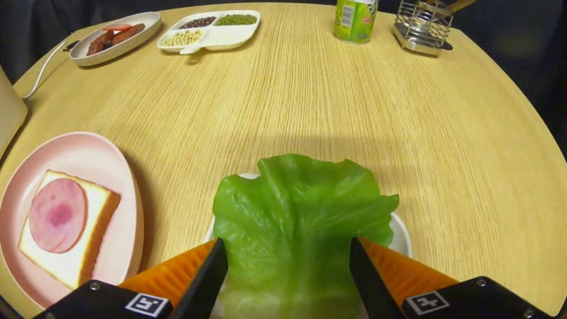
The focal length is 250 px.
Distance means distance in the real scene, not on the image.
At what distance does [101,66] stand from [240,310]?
454 millimetres

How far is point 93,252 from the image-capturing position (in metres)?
0.14

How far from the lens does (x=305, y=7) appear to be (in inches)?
17.55

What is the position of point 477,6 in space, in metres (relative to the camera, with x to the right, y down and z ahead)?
(0.513, -0.450, 0.382)

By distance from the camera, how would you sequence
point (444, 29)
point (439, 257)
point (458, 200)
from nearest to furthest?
point (439, 257), point (458, 200), point (444, 29)

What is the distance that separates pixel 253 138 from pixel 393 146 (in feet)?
0.44

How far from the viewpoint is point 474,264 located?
150mm

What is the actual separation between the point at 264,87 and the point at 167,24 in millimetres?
335

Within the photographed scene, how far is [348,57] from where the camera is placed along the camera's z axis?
0.31m

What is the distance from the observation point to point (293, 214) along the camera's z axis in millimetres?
139

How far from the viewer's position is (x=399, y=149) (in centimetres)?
22.3

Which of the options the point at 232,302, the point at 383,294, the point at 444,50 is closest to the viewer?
the point at 383,294

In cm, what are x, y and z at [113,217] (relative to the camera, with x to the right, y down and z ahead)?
(-14.2, 5.8, 17.0)

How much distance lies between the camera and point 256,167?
0.22 metres

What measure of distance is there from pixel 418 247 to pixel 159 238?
0.20m

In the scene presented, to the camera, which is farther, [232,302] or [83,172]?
[83,172]

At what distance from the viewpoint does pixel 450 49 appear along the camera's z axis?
0.33 metres

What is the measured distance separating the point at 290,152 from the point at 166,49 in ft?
0.89

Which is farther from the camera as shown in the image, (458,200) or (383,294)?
(458,200)

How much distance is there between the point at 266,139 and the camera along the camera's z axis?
0.23 metres

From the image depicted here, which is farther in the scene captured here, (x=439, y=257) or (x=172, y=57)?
(x=172, y=57)

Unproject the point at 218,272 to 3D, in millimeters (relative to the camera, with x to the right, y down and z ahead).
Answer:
(-36, 72, 123)

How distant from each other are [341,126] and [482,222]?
179 millimetres
